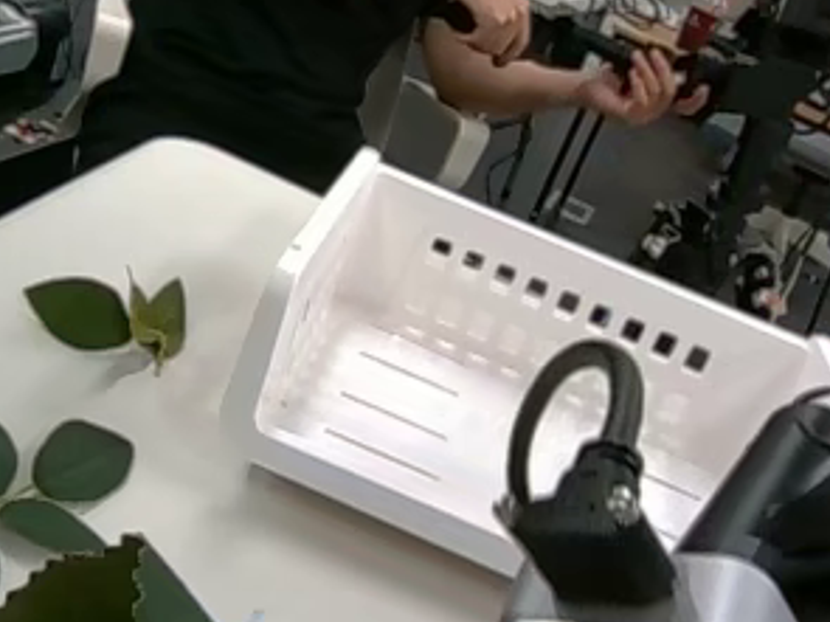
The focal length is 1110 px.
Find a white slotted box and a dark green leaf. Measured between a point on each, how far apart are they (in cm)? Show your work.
White slotted box: pixel (400, 350), depth ≈ 78.6 cm
Dark green leaf: pixel (71, 462), depth ≈ 56.5 cm
Gap across the image ≈ 19.0 cm
Depth gap = 78.6 - 56.5 = 22.1 cm
Total distance = √(gap across the image² + depth gap²) = √(19.0² + 22.1²) = 29.1 cm
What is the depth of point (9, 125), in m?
2.300
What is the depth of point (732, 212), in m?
1.008
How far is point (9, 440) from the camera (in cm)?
56.4
